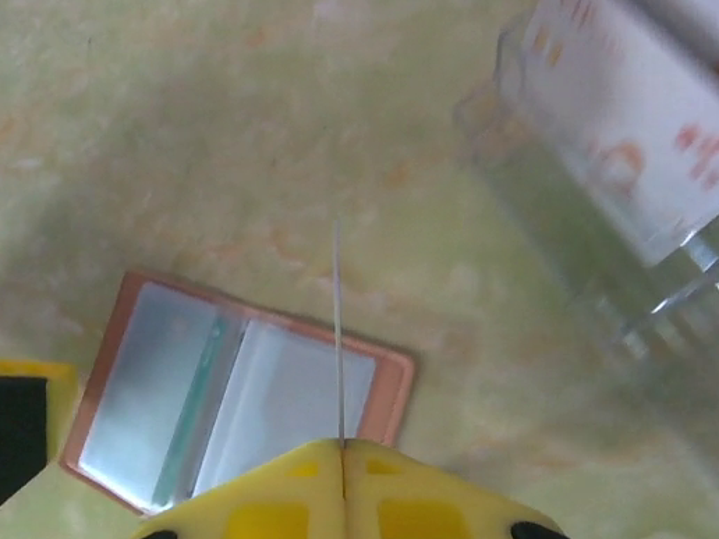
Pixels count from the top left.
Check if pixel (x=184, y=151) is closer to camera than the credit card at (x=280, y=400). No
For this image, is the camera closer to pixel (x=447, y=213) or not, when compared with pixel (x=668, y=295)? No
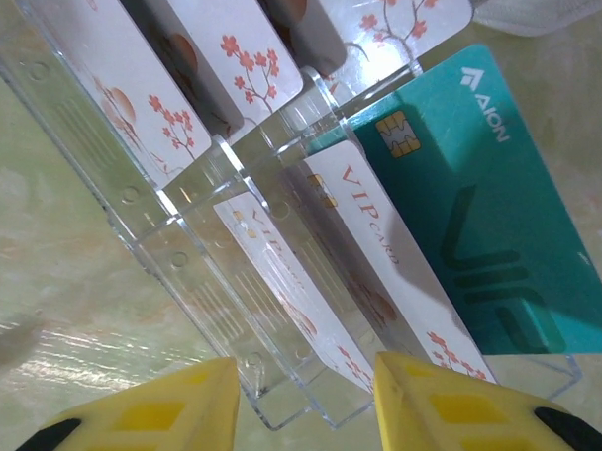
Check if the teal card at (x=474, y=250) is closer to camera than pixel (x=101, y=106). Yes
